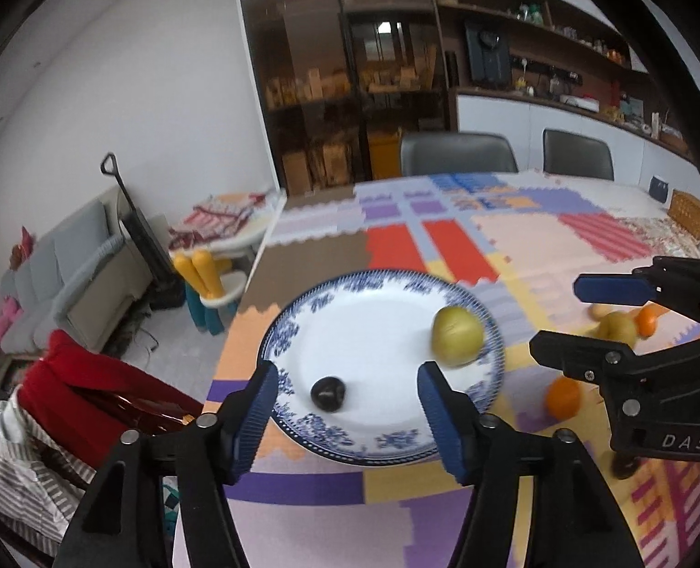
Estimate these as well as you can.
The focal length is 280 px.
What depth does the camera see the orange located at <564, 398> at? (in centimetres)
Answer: Measured from the camera, the orange located at <564, 398> is 15.0 cm away.
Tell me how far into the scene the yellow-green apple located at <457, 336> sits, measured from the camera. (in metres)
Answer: From where the picture was taken, the yellow-green apple located at <457, 336> is about 0.194 m away.
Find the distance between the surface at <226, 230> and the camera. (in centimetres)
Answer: From the lens, the surface at <226, 230> is about 119.1 cm away.
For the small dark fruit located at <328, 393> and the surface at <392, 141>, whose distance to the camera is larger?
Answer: Checking the small dark fruit located at <328, 393> against the surface at <392, 141>, the farther from the camera turns out to be the surface at <392, 141>.
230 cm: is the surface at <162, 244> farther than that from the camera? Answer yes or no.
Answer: No
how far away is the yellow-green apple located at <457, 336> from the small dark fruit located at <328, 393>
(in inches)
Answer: The small dark fruit located at <328, 393> and the yellow-green apple located at <457, 336> are 4.1 in apart.
